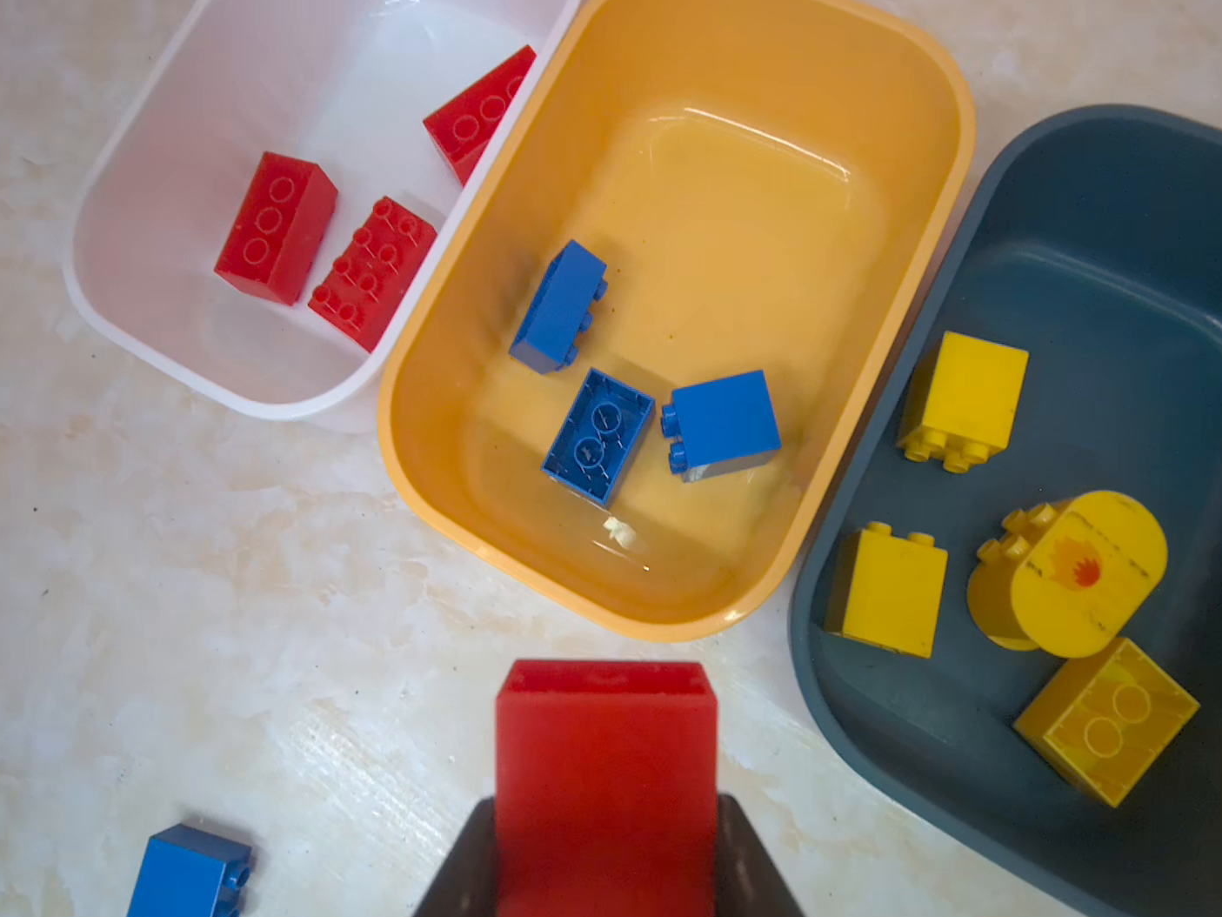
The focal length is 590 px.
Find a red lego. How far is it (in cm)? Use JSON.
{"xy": [603, 731], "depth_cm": 8.2}
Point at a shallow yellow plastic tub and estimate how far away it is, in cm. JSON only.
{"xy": [742, 140], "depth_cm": 29.0}
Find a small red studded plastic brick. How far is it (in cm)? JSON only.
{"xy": [266, 260], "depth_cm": 28.4}
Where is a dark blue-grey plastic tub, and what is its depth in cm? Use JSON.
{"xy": [1205, 285], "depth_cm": 24.0}
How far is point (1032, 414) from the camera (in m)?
0.256
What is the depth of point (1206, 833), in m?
0.193
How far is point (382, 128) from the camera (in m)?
0.316
